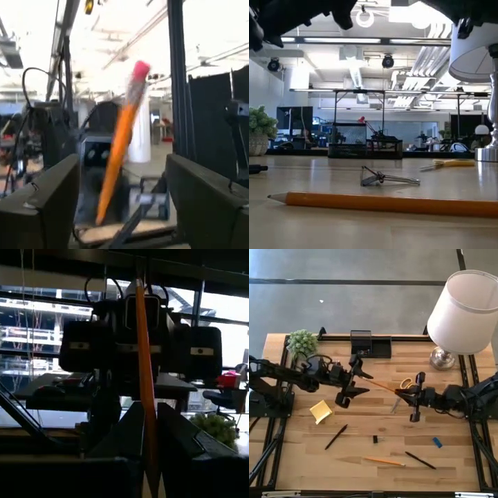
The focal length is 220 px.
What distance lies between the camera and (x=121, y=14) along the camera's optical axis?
3987mm

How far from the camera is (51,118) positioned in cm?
50.9

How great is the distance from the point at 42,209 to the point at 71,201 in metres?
0.029

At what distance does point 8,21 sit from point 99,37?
173.6cm

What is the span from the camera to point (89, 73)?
213.15 inches

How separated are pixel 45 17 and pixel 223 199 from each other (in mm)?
4421

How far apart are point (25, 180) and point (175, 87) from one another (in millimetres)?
1223

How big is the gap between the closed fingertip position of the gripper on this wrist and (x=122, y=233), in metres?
0.546

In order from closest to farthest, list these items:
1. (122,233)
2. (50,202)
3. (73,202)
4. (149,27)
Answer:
(50,202) → (73,202) → (122,233) → (149,27)

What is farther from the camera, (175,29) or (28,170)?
(28,170)

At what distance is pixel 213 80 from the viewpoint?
2.853 meters

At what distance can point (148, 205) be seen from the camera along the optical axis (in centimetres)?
23.9

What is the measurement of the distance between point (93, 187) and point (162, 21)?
4.451 metres

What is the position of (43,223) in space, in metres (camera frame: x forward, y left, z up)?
(0.056, 0.021, -0.025)

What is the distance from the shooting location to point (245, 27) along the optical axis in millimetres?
4227

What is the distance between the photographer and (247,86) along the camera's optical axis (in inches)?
96.66

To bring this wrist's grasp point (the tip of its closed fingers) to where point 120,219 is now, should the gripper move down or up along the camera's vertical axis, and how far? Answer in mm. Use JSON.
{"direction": "down", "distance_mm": 91}

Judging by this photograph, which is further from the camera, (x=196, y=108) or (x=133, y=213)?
(x=196, y=108)

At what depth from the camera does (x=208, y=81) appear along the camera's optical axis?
9.485 feet

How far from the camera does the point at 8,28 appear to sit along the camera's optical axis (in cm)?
397.6

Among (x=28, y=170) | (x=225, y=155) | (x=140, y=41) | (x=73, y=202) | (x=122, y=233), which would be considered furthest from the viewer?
(x=140, y=41)

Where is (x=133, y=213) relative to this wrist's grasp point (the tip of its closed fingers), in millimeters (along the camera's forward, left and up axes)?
(158, -9, -87)

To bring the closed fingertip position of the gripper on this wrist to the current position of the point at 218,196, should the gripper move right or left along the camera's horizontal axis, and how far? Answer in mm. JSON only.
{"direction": "right", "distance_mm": 27}

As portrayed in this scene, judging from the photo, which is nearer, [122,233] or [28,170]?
[122,233]

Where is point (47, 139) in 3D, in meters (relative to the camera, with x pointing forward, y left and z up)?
(0.526, 0.186, -0.036)

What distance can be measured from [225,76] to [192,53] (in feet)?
7.483

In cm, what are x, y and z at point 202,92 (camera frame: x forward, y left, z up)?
(294.0, -99.3, 40.1)
